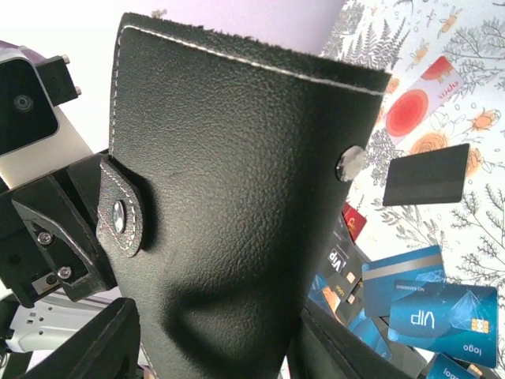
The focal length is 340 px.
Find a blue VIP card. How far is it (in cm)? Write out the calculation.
Position in the image: (443, 315)
Opposite edges: (390, 318), (496, 328)
Apparent size = √((496 − 390)² + (328 − 318)²) = 106 px
Real size ≈ 8.2 cm
Depth = focal length × real size ÷ apparent size = 340 × 8.2 ÷ 106 = 26.3 cm
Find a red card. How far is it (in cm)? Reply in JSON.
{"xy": [355, 220], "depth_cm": 39.3}
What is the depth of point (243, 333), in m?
0.082
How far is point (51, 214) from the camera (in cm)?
14.5
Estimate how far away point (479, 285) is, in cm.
24.7
